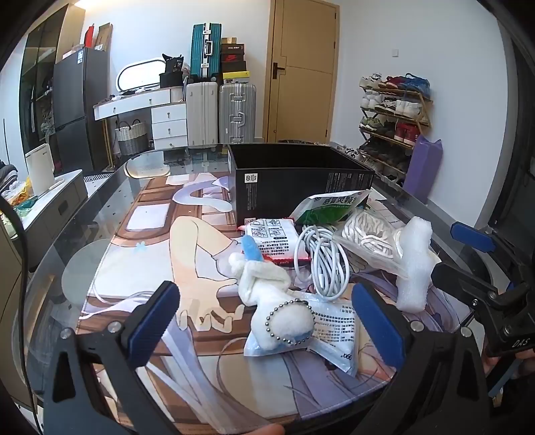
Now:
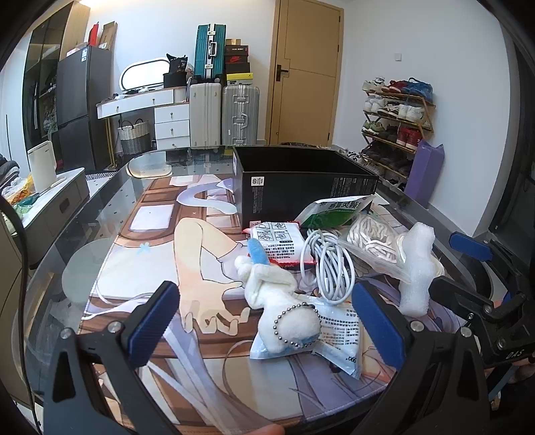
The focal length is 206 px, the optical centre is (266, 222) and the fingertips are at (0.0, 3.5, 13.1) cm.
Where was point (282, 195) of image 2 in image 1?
[276, 192]
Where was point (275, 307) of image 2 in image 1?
[268, 304]
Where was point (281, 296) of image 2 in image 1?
[275, 292]
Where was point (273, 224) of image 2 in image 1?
[267, 221]
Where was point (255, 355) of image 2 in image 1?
[249, 352]
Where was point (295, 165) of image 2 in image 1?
[290, 162]
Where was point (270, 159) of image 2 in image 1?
[264, 156]
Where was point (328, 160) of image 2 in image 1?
[323, 156]
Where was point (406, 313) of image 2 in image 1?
[404, 309]
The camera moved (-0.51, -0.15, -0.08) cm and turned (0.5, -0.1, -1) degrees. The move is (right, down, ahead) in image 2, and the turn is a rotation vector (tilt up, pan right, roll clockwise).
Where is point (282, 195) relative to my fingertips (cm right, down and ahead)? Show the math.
In image 1: (276, 192)
Lens distortion: small
With the camera's turn undone = (276, 192) rotated by (-0.5, 0.1, 1) degrees = (277, 194)
Disparity in x = 277 − 282 = -5 px, too small to triangulate
Estimated depth ≈ 21.8 cm
Right of the camera = (x − centre x) × depth / focal length = (282 − 266) × 21.8 / 206 = 1.7 cm
Down from the camera = (y − centre y) × depth / focal length = (195 − 222) × 21.8 / 206 = -2.9 cm
From the fingertips = (right, down, depth) − fingertips = (1.7, -2.9, 21.8) − (0.0, 3.5, 13.1) = (1.7, -6.4, 8.7) cm
Between the fingers? no
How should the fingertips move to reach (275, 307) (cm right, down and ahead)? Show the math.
In image 1: (268, 304)
Lens distortion: small
With the camera's turn undone = (268, 304) rotated by (-0.5, 0.1, 1) degrees = (267, 306)
Disparity in x = 267 − 275 = -8 px, too small to triangulate
Estimated depth ≈ 11.7 cm
Right of the camera ≈ 0.5 cm
Down from the camera ≈ 5.1 cm
From the fingertips = (right, down, depth) − fingertips = (0.5, 5.1, 11.7) − (0.0, 3.5, 13.1) = (0.5, 1.6, -1.4) cm
Between the fingers? maybe
